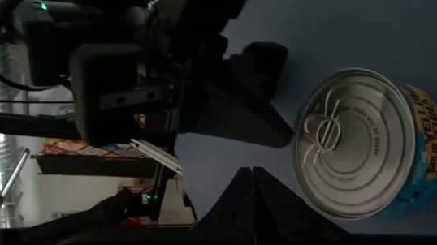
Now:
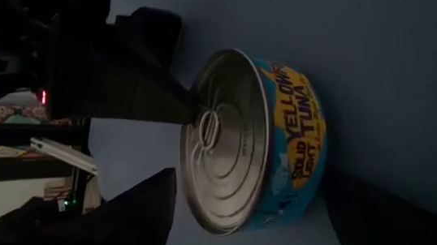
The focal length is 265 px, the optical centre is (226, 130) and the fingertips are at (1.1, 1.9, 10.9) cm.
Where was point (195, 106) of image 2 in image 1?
[306, 117]
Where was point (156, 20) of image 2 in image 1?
[265, 53]
